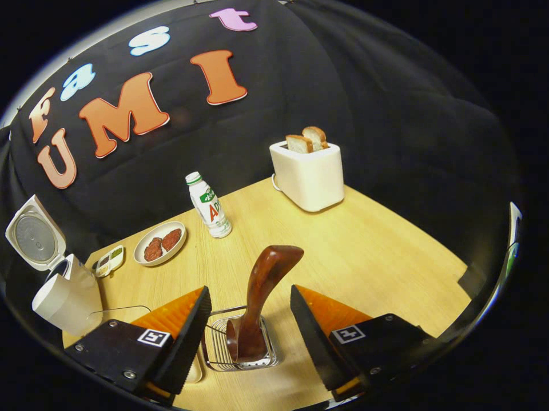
Prompt: Who's closer to the camera, the point at (153, 273) or the point at (92, 215)?
Response: The point at (153, 273), I think.

Prompt: Need to know if the point at (175, 297) is further from the camera than the point at (180, 302). Return a boolean.
Response: True

Prompt: Work out how far the point at (208, 209) is from the camera's viewpoint.
Response: Close to 40.0 centimetres.

Prompt: Please tell me the depth of the point at (137, 219) as seen from the camera.
Response: Roughly 65.3 centimetres.

Prompt: Depth to the point at (212, 298), please.
Response: Close to 28.3 centimetres.

